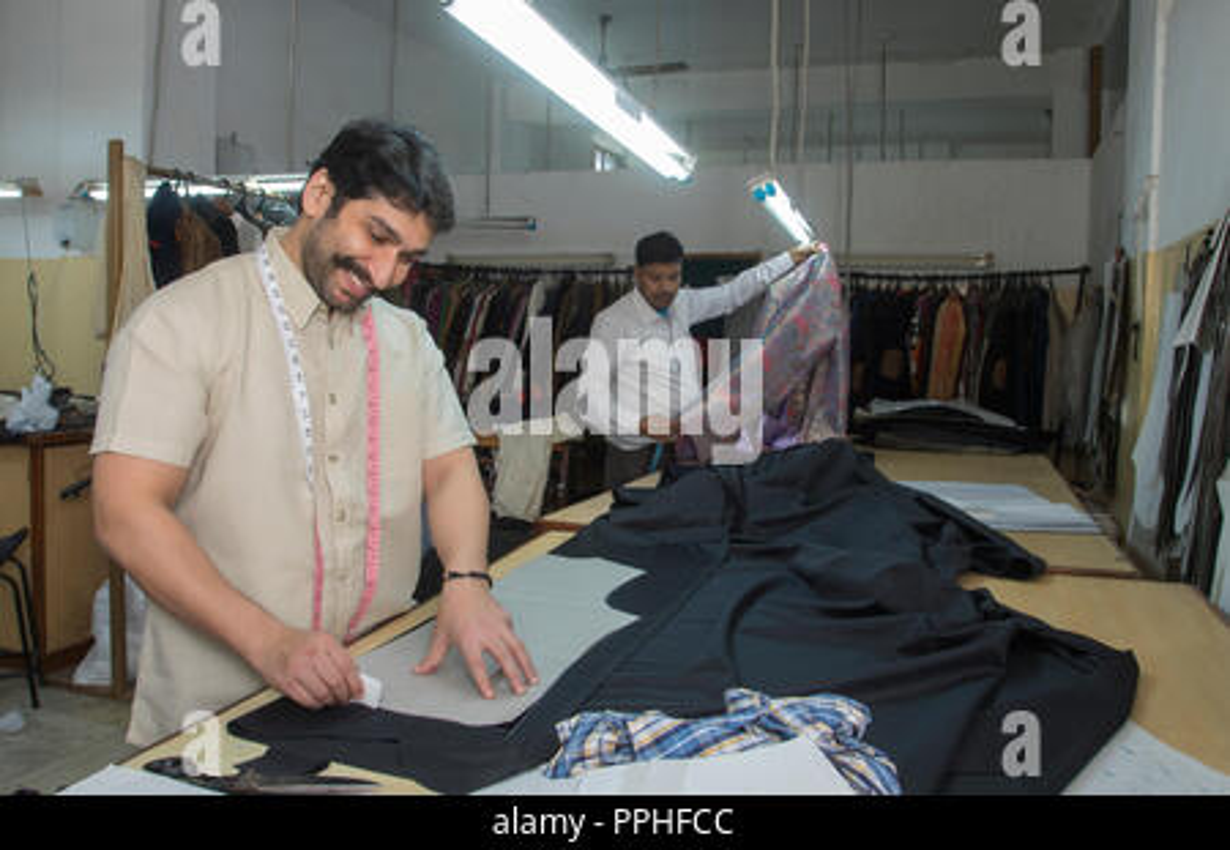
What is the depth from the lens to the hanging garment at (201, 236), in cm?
402.0
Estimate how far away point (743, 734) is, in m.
0.976
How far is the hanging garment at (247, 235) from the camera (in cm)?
446.1
